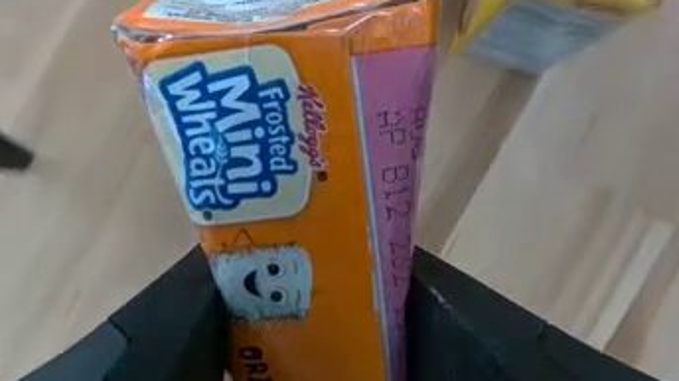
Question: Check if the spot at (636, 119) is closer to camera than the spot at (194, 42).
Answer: nope

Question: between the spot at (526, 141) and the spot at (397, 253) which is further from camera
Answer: spot at (526, 141)

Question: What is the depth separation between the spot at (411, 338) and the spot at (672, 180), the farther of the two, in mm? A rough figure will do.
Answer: 235

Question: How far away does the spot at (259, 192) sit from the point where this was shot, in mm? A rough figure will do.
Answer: 78

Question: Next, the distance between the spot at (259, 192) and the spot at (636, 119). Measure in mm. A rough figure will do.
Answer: 295

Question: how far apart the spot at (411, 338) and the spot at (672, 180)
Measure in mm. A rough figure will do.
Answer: 279

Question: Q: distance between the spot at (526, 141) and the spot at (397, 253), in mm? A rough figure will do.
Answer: 259

